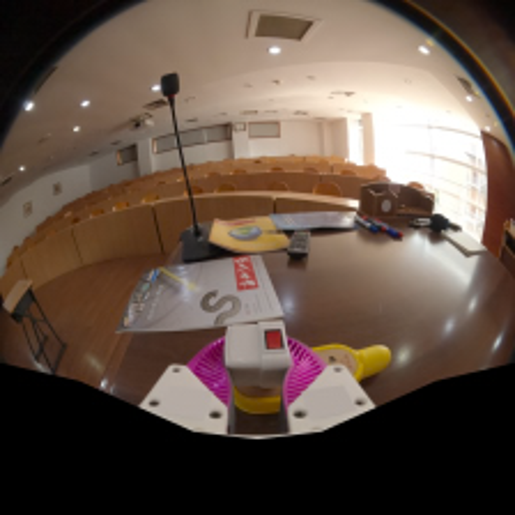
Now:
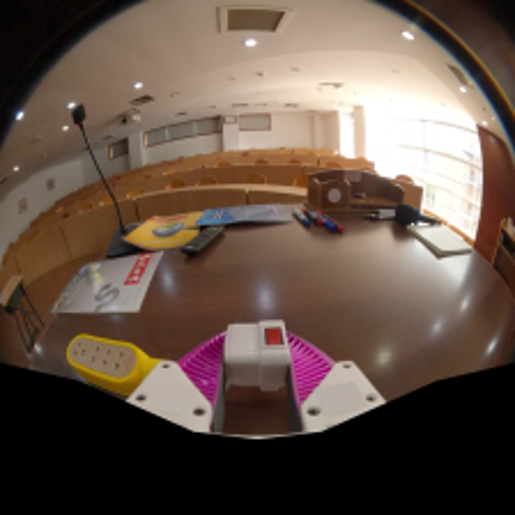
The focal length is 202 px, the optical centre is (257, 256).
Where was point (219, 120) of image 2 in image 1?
[228, 127]
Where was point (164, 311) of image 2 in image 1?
[314, 311]
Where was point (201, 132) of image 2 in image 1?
[211, 139]
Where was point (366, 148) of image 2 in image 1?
[375, 155]
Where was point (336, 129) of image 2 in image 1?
[345, 136]
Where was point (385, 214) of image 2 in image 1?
[424, 222]
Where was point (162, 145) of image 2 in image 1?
[171, 152]
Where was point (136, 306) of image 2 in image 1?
[279, 311]
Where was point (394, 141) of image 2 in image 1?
[401, 147]
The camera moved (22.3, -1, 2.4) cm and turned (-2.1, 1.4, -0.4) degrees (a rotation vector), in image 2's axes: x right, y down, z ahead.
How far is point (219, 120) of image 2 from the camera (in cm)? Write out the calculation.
Same point in image 1: (228, 127)
Lens distortion: too large to triangulate
Estimated depth ≈ 557.6 cm
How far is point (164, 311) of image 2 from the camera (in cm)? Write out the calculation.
Same point in image 1: (314, 311)
Lens distortion: too large to triangulate
Estimated depth ≈ 27.7 cm
